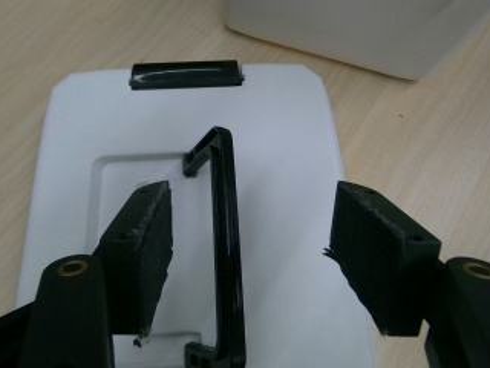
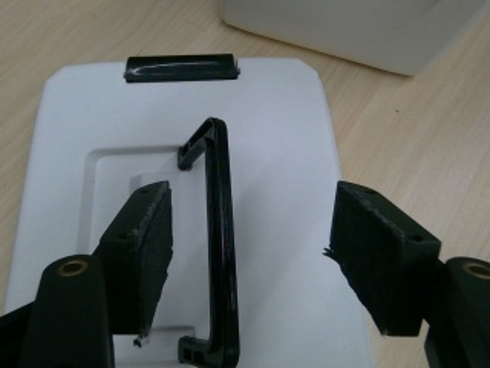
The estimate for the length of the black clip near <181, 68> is 0.067 m.
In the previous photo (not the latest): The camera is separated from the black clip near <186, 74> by 0.204 m.
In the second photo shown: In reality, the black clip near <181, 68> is 0.015 m wide.
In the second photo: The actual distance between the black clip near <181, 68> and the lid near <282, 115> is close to 0.068 m.
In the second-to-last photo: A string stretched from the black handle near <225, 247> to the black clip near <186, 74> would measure 0.121 m.
